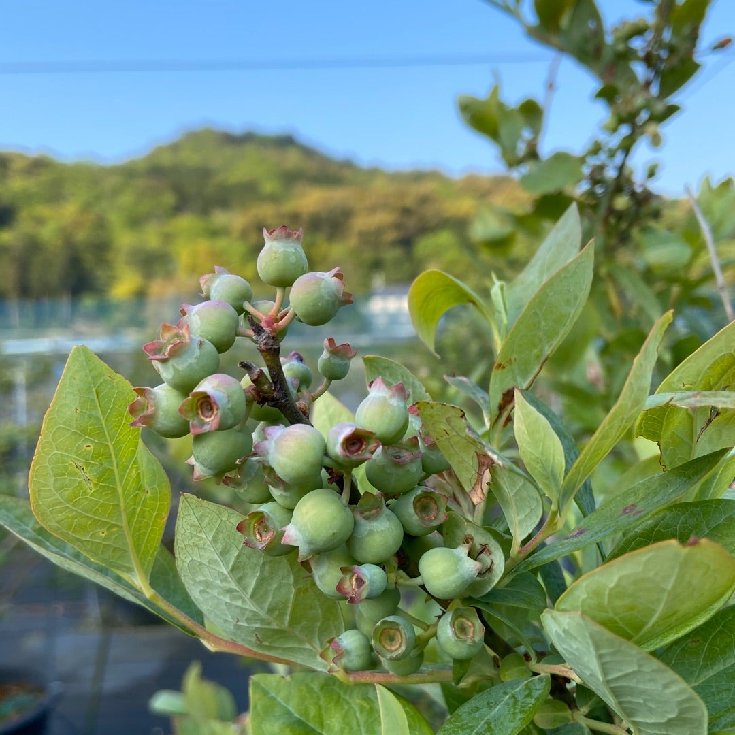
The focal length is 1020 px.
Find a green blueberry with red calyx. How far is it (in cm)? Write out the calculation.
Position in the image: (476, 550)
Edges: (452, 511), (495, 585)
Size in pixels = √((495 - 452)² + (585 - 511)²) = 86 px
True size ≈ 1.4 cm
Distance from the camera = focal length × true size / size in pixels = 1020 × 1.4 / 86 = 16.6 cm
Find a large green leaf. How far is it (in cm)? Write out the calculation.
Position in the image: (99, 471)
Edges: (73, 350), (135, 584)
Size in pixels = √((135 - 73)² + (584 - 350)²) = 242 px
True size ≈ 4.0 cm
Distance from the camera = focal length × true size / size in pixels = 1020 × 4.0 / 242 = 16.9 cm
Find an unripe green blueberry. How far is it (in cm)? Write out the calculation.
Position in the image: (182, 357)
Edges: (149, 341), (215, 372)
Size in pixels = √((215 - 149)² + (372 - 341)²) = 73 px
True size ≈ 1.1 cm
Distance from the camera = focal length × true size / size in pixels = 1020 × 1.1 / 73 = 15.4 cm
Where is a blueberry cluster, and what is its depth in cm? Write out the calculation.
Position in the image: (320, 465)
Edges: (202, 277), (459, 655)
Size in pixels = √((459 - 202)² + (655 - 277)²) = 457 px
True size ≈ 7.3 cm
Distance from the camera = focal length × true size / size in pixels = 1020 × 7.3 / 457 = 16.3 cm
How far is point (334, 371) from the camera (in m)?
0.172
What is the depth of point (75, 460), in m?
0.165
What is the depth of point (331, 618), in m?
0.179
